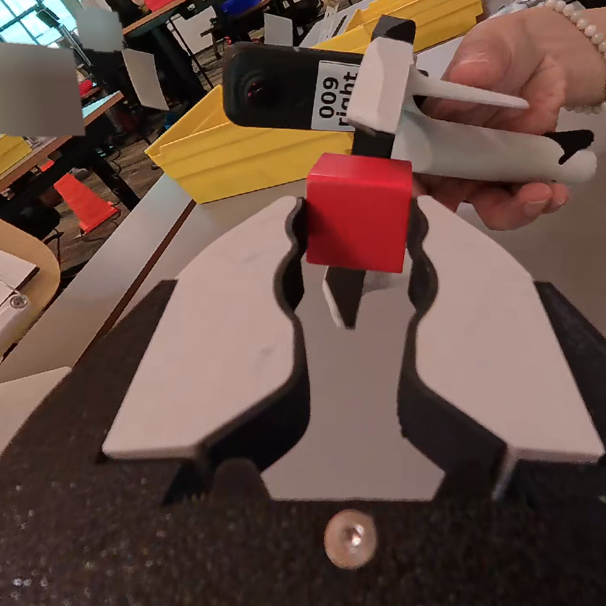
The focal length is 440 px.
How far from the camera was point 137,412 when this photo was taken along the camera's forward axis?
0.073m

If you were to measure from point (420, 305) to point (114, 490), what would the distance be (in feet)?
0.216

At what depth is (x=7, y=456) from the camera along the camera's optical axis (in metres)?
0.070

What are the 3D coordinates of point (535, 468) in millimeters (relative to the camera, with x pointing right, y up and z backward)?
(33, -22, -61)

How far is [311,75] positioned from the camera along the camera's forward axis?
0.230 metres

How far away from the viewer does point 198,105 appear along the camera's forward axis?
2.194 ft

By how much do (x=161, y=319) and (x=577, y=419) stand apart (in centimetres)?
7.3

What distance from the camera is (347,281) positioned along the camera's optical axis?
0.166 metres

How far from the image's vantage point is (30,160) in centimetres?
176.5

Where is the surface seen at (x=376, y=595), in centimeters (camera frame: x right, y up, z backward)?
(0.8, -2.9, -4.9)

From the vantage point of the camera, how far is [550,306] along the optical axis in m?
0.081

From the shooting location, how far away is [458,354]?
7.5 cm

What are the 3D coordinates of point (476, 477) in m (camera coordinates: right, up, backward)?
(0.024, -0.022, -0.060)

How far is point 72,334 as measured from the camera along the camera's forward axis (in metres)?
0.560
